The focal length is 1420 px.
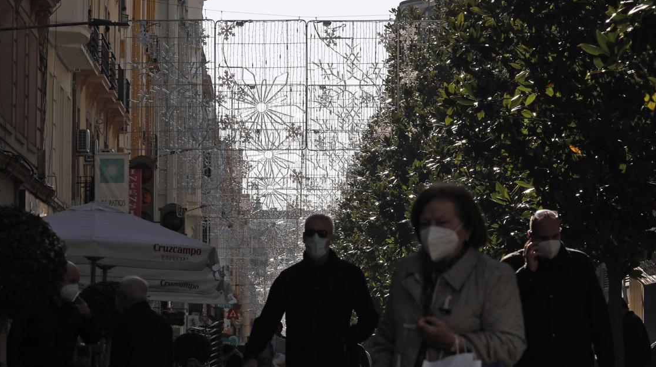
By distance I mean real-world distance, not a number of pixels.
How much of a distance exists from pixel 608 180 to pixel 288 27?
47.8 ft

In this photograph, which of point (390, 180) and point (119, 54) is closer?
point (390, 180)

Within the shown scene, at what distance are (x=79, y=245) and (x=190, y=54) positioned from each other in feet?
51.8

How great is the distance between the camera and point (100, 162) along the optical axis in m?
33.5

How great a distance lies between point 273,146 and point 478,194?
12.4 m

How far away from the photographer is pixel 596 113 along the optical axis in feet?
51.1

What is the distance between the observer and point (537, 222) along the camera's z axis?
7.99m

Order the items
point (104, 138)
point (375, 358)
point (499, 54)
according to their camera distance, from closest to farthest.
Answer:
point (375, 358), point (499, 54), point (104, 138)

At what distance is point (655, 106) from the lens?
970cm

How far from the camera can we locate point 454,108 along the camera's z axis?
17552mm

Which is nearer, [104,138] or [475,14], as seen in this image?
[475,14]

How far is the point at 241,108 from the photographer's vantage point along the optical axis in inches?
1183

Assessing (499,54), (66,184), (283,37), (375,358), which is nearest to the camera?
(375,358)

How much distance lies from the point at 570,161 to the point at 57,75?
19196 millimetres

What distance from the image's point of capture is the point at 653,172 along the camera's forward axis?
588 inches

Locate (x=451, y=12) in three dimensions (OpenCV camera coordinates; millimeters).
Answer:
(1816, -2524, 20968)

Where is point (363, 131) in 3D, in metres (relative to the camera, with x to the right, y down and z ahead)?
(0.75, -1.11, 30.11)

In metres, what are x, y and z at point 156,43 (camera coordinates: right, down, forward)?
(-3.58, -2.93, 29.65)

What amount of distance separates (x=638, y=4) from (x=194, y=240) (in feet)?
26.4

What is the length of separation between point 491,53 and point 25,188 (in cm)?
1224

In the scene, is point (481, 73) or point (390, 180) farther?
point (390, 180)

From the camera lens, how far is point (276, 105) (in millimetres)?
29828

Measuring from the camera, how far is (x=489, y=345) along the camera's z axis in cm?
541
